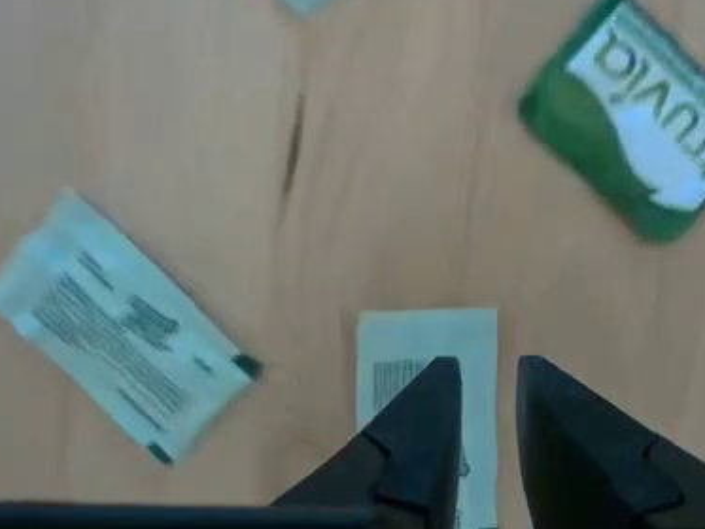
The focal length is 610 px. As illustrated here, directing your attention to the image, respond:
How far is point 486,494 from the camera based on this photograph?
0.479 feet

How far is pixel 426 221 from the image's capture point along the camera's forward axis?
0.481 ft

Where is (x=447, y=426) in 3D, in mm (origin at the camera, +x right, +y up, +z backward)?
(12, -20, -75)

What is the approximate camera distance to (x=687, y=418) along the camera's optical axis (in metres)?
0.143

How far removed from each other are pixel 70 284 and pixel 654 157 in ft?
0.467

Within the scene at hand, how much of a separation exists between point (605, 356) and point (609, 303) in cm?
1.3

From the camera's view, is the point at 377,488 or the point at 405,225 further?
the point at 405,225

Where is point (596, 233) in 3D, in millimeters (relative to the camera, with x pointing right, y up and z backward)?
(59, 8, -144)

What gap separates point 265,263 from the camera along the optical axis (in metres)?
0.149

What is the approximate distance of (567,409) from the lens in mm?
79

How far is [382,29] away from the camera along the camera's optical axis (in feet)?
0.481

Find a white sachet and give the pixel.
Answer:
(426, 348)

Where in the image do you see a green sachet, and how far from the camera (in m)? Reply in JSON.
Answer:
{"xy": [647, 116], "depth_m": 0.140}

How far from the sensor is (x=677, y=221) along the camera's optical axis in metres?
0.141

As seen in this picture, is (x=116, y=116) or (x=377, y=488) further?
(x=116, y=116)

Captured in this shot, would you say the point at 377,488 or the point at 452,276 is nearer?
the point at 377,488

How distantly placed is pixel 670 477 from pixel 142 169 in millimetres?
131

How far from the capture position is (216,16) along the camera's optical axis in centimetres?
14.9

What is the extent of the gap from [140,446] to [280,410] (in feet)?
0.115
